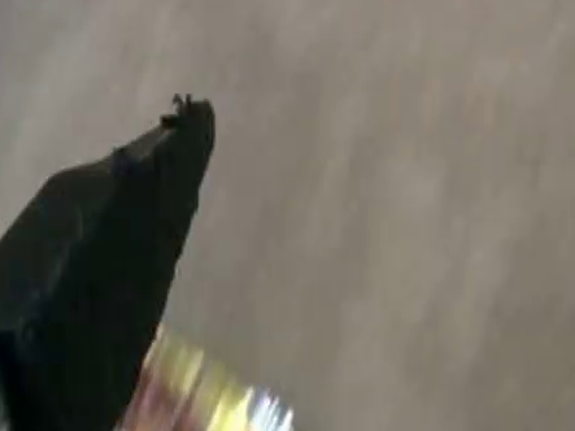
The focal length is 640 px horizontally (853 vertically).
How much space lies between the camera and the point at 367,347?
1.325 feet

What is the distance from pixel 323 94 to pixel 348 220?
0.070 metres

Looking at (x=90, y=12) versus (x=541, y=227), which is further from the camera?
(x=90, y=12)

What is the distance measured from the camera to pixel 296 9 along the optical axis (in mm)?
457

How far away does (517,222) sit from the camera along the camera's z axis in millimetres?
398

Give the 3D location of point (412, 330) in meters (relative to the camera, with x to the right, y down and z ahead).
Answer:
(0.079, 0.055, 0.400)

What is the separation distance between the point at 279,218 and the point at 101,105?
5.56 inches

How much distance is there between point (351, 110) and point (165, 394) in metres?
0.177

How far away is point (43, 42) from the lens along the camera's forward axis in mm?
488

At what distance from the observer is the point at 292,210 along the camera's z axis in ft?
1.409

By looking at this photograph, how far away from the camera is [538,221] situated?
1.299 ft

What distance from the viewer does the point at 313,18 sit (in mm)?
453

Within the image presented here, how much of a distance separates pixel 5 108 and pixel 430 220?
0.300 meters

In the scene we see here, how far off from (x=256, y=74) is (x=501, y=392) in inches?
9.06

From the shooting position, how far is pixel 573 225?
0.391 metres

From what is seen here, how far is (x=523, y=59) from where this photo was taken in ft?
1.369

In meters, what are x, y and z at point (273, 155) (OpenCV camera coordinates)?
(-0.008, -0.031, 0.440)

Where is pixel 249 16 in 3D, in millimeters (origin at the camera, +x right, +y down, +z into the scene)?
(-26, -108, 463)

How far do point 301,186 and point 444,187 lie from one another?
9.5 cm
